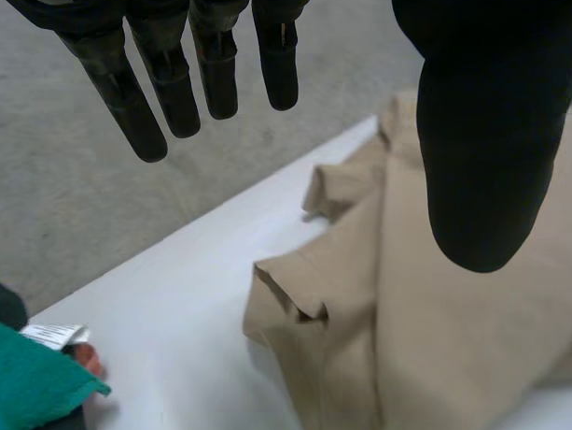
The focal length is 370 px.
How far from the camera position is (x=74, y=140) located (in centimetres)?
56.0

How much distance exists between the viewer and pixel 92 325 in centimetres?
45.0

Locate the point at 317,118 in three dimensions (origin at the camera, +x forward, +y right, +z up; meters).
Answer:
(0.793, 0.068, 0.208)

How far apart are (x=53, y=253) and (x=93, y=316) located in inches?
6.40

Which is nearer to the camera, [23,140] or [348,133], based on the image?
[23,140]

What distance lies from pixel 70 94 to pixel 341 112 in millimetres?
529

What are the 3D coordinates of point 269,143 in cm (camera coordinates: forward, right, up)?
(73.9, -3.4, 14.3)

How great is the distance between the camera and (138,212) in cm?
62.3

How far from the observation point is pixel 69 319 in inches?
19.43

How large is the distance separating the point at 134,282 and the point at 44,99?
30.1cm

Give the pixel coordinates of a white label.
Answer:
[54, 335]

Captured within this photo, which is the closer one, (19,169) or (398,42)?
(19,169)

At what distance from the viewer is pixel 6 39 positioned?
0.50 m

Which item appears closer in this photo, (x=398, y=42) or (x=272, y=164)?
(x=272, y=164)

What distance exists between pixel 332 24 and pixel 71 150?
573mm

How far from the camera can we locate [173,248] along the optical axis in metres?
0.58

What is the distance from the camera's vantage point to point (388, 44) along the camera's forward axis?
2.868 ft

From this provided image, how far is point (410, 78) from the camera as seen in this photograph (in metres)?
0.93
